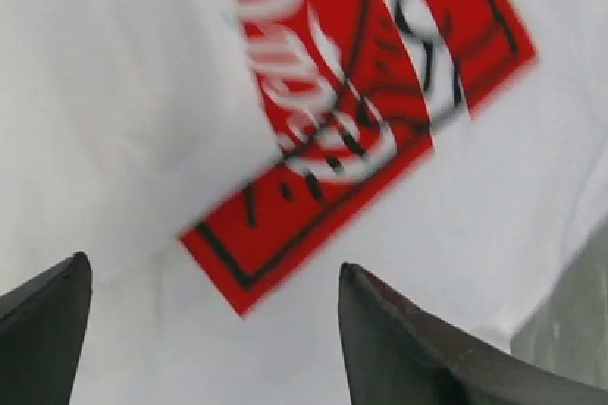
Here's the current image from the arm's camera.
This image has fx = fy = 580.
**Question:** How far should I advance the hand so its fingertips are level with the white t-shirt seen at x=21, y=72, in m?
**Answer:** Close to 0.131 meters.

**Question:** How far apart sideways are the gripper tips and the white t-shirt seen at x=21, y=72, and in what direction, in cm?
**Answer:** 9.4 centimeters to the left, roughly.

